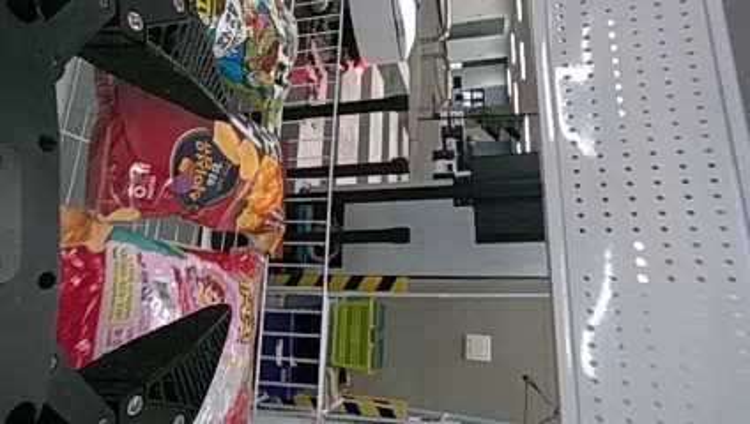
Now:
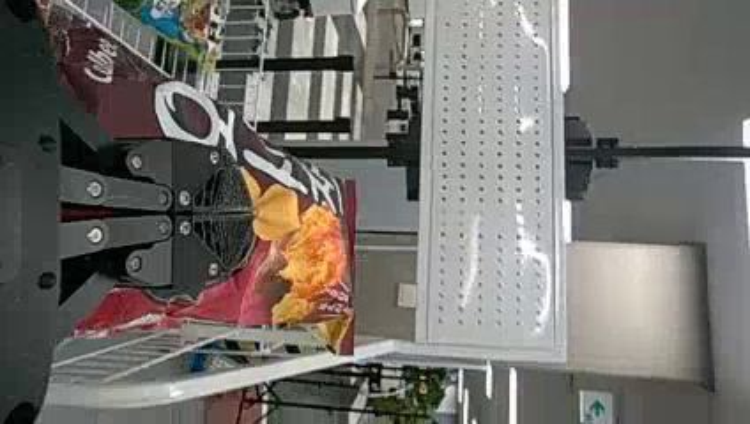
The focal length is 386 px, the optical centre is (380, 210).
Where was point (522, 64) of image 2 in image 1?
[673, 64]
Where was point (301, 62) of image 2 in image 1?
[351, 106]
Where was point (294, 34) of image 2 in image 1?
[343, 82]
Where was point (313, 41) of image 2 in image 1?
[361, 89]
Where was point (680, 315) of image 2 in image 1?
out of view
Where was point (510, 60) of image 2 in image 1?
[654, 62]
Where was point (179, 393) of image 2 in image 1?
out of view
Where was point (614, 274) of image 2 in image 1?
hidden
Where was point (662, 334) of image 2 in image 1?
out of view
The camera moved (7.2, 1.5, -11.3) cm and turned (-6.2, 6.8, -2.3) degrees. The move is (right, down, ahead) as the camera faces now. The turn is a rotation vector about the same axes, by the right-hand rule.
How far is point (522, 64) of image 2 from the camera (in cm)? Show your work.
Match in image 1: (673, 64)
Lens distortion: small
With the camera's turn undone = (673, 64) rotated by (6.2, -6.8, 2.3) degrees = (623, 39)
Parallax in x = 623 - 522 = 101 px
Pixels from centre = 623 - 380 = 243 px
Depth = (focal length * move right - pixels from centre * move ahead) / parallax = (386 * 7.2 - 243 * (-11.3)) / 101 = (2779.2 - (-2745.9)) / 101 = 5525.1 / 101 = 54.7 cm
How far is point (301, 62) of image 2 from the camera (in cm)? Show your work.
Match in image 1: (351, 106)
Lens distortion: small
With the camera's turn undone = (351, 106) rotated by (6.2, -6.8, 2.3) degrees = (308, 55)
Parallax in x = 308 - 301 = 7 px, too small to triangulate
Estimated depth ~ 181.5 cm
